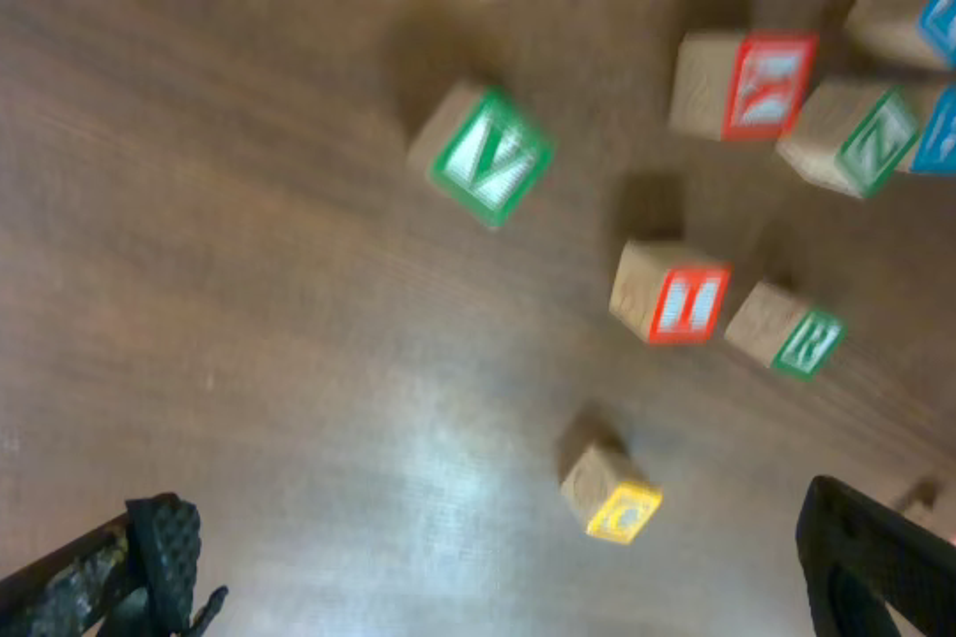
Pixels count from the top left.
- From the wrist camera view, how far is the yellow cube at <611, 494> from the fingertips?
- 7.1 inches
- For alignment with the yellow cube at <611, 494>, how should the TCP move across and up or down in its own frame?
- 2.3 inches to the right, 4.5 inches down
